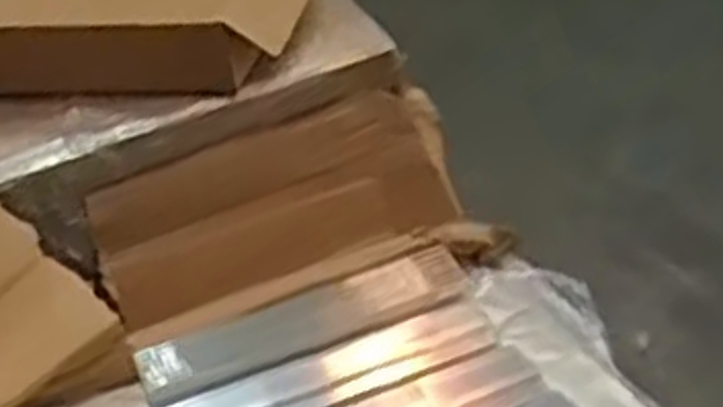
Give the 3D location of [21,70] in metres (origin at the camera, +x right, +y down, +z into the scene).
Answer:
(-0.367, -0.144, 1.325)

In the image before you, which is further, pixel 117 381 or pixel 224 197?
pixel 224 197

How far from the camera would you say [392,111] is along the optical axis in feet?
4.437

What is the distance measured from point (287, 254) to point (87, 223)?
0.231 metres

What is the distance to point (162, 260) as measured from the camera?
1373mm

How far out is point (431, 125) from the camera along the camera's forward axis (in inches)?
55.56

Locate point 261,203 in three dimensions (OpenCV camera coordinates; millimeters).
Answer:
(-114, 0, 1377)

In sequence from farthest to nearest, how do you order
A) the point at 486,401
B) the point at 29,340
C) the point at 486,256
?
the point at 486,256 > the point at 29,340 > the point at 486,401

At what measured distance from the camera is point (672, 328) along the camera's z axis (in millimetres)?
1992

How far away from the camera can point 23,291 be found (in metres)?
1.189

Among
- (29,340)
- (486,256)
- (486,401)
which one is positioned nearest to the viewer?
(486,401)

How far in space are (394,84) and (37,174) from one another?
1.342 ft

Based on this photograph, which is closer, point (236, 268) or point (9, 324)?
point (9, 324)

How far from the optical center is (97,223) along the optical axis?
1.332 metres

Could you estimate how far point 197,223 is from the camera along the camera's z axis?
136.8cm

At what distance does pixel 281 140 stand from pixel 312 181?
0.061 metres

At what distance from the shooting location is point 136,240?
1352 mm

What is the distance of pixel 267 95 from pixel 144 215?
192 millimetres

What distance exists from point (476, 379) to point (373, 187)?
368 mm

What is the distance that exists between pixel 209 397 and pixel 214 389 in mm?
15

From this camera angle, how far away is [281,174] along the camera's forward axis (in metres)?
1.366

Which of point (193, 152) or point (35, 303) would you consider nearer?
point (35, 303)

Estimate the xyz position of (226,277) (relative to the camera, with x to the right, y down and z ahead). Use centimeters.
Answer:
(-15.5, 8.5, 139.7)
